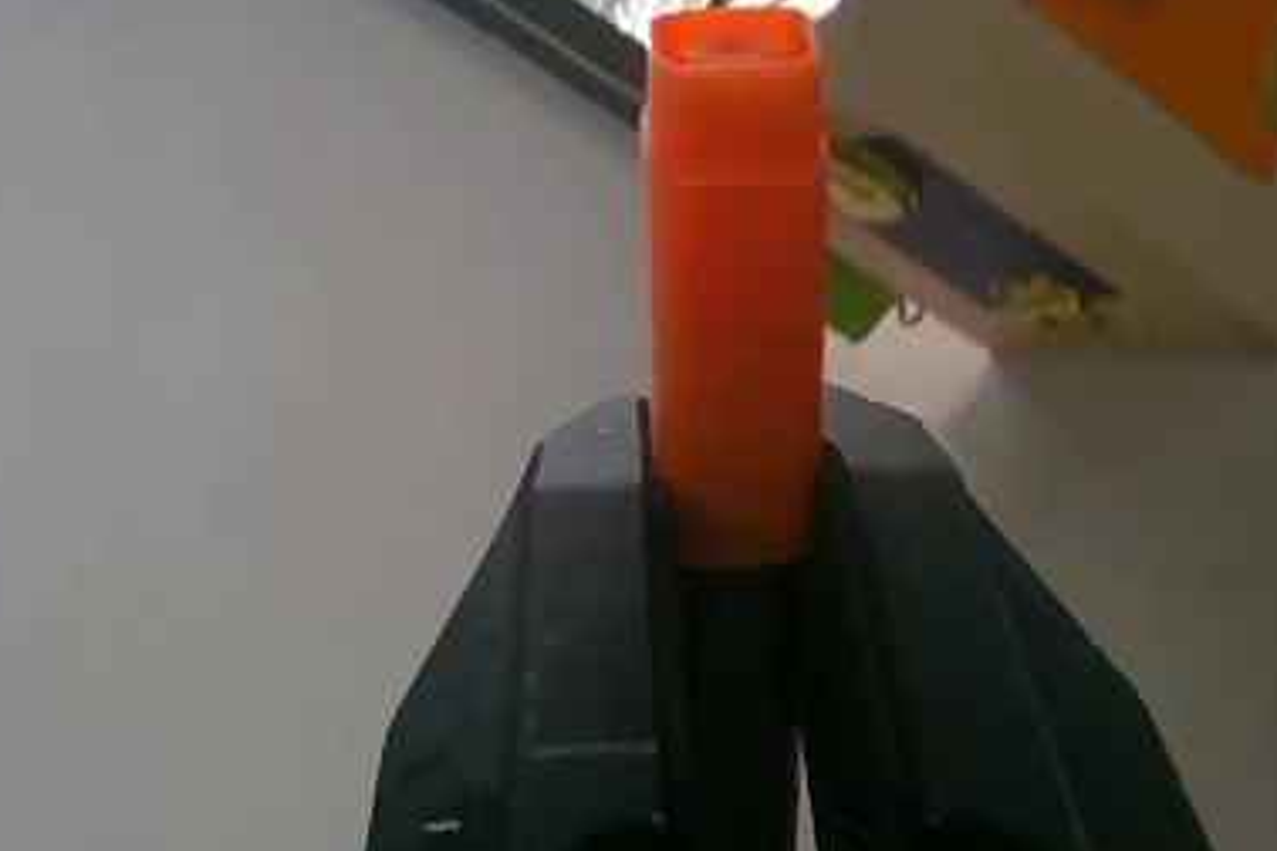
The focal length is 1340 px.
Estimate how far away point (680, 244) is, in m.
0.081
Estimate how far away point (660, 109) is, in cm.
8.1
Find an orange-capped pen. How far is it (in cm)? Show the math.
Position in the image: (738, 167)
Opposite edges: (736, 11), (736, 565)
Span in pixels = 565 - 11 = 554 px
Actual span ≈ 3.5 cm
Depth = focal length · actual span / span in pixels = 1340 · 3.5 / 554 = 8.5 cm
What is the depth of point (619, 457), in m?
0.088
